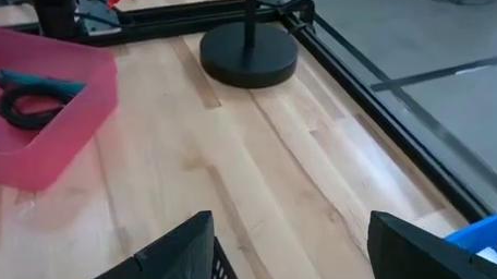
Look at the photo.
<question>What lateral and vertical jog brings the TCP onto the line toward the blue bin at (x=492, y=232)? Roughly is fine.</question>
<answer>Shift 20 cm right and 12 cm down.</answer>
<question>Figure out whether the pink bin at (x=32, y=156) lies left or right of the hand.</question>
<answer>Left.</answer>
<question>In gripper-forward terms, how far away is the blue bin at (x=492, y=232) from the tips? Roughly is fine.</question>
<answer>About 19 cm, forward only.</answer>
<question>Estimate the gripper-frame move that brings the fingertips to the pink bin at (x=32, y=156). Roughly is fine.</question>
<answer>Move 23 cm left, 5 cm down and 22 cm forward.</answer>
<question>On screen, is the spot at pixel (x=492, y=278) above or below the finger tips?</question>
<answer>The spot at pixel (x=492, y=278) appears below the finger tips in the shot.</answer>
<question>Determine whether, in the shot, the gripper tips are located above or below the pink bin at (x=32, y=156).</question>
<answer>In the shot, the gripper tips are below the pink bin at (x=32, y=156).</answer>
